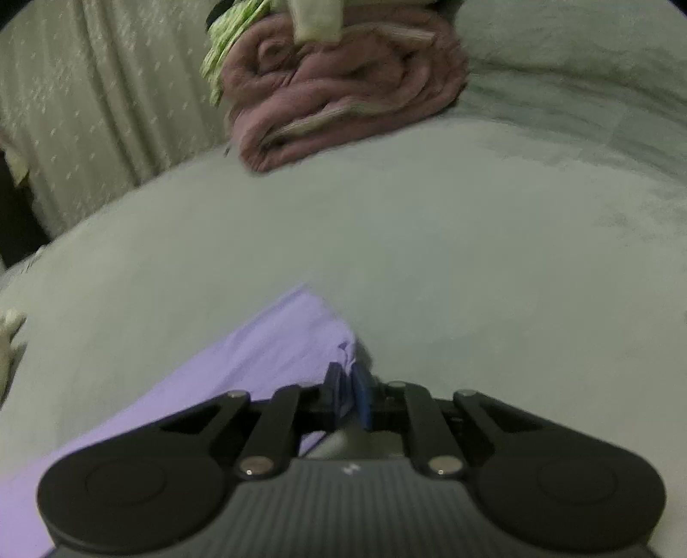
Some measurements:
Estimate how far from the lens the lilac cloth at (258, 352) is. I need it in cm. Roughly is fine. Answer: Looks like 18 cm.
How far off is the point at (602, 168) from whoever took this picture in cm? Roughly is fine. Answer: The camera is 27 cm from the point at (602, 168).
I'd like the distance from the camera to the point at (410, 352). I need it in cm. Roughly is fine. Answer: Estimated at 17 cm.
